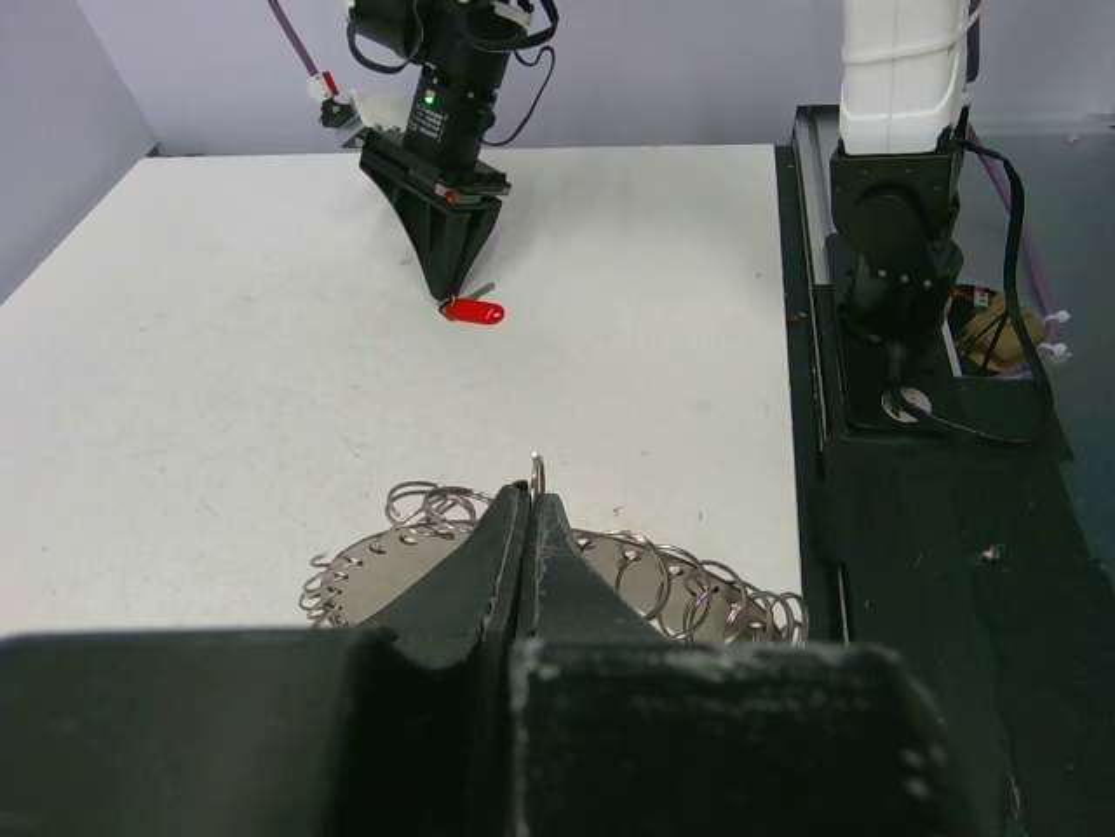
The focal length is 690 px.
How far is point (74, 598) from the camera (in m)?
0.422
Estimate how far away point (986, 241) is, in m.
0.535
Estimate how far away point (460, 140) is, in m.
0.485
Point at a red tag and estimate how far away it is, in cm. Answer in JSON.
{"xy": [478, 313], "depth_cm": 54.0}
